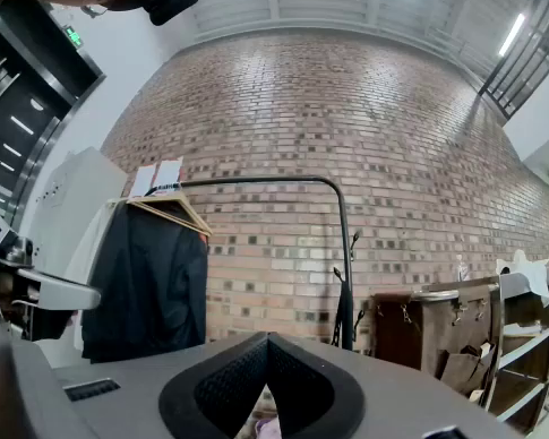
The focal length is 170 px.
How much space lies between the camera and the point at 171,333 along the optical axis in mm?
570

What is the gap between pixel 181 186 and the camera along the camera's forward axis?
0.84 m

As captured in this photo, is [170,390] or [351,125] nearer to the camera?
[170,390]

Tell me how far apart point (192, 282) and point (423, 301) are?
896 mm

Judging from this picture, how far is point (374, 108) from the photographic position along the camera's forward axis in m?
1.28

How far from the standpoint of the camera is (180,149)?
1232 millimetres

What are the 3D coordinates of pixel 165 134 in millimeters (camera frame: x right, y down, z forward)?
(-967, -799, 1348)

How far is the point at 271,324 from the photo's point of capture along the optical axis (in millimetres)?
732

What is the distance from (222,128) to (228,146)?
0.753ft

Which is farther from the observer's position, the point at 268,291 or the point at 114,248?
the point at 268,291

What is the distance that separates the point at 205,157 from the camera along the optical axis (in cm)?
116.3

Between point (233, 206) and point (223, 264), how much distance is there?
13.32 inches

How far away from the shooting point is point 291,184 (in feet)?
3.33

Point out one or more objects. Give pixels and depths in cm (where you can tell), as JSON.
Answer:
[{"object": "small green sign", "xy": [73, 35]}, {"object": "coat rack", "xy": [282, 179], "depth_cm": 78.0}]

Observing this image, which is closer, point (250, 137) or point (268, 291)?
point (268, 291)

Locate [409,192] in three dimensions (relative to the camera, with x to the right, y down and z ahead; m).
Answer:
(0.858, -0.194, 0.946)

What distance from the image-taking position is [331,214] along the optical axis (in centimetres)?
92.5

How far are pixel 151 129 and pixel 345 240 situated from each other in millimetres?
1964
